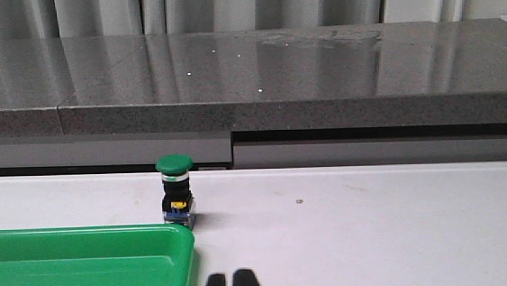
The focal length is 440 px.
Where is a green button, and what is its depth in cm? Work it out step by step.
Position in the image: (175, 163)
Edges: (156, 165), (192, 165)
Size in the image = 192 − 156 = 36 px
True size ≈ 3.7 cm
Depth = focal length × true size / size in the image = 440 × 3.7 / 36 = 45.2 cm
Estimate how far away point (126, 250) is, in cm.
44.2
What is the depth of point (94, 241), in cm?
44.2
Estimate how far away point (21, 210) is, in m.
0.547
